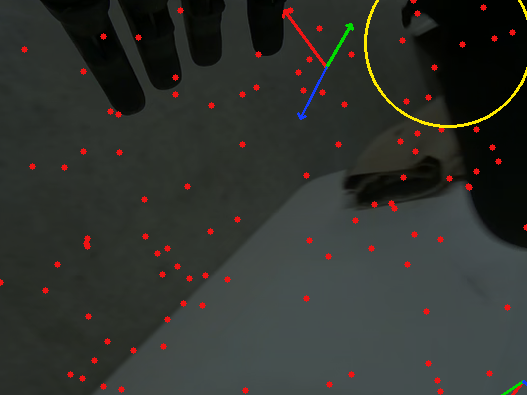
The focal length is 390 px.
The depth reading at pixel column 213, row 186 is 31.3 in.
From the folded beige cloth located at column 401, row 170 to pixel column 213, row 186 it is 15.5 in.
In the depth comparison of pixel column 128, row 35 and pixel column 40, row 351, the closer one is pixel column 40, row 351.
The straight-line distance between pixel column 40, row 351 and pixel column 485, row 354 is 22.3 in.
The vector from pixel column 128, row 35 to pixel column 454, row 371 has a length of 29.1 in.
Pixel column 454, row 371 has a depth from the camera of 11.0 in.
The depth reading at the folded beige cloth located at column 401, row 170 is 21.2 in.
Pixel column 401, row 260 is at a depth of 17.4 in.
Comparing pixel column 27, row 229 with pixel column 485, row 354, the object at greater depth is pixel column 27, row 229.
